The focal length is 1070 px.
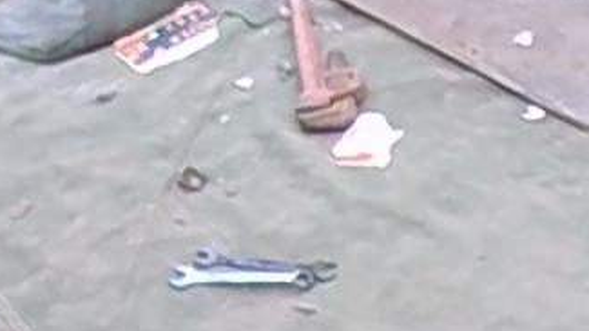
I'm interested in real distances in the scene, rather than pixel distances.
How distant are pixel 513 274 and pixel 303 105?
0.364m

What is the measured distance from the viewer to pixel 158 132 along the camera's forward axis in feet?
4.365

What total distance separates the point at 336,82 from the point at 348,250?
27.6 centimetres

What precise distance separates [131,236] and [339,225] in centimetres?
23.3

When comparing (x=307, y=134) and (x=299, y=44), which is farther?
(x=299, y=44)

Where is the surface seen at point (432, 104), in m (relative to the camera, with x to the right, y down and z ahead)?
(0.168, -0.076, 1.302)

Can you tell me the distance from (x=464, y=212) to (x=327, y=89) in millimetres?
273

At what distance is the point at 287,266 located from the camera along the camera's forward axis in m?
1.092

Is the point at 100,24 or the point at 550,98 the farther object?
the point at 100,24

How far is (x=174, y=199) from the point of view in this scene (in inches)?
48.22

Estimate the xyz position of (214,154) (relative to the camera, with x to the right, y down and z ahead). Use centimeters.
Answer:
(-9.3, -1.3, 126.3)

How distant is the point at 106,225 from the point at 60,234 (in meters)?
0.050

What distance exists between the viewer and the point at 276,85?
1.341 metres

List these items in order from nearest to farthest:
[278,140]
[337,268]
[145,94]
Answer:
1. [337,268]
2. [278,140]
3. [145,94]

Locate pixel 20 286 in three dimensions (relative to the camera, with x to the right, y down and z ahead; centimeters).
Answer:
(-28.9, 12.9, 115.7)

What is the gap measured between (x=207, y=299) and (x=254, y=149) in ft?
0.696

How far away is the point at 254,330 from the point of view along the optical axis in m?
1.051

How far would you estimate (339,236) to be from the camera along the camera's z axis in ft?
3.773

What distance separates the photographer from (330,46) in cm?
139.5

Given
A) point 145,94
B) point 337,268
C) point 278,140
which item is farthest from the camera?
point 145,94

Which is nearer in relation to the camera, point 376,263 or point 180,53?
point 376,263

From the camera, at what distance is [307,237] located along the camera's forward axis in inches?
45.34

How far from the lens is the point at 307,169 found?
1.223 metres
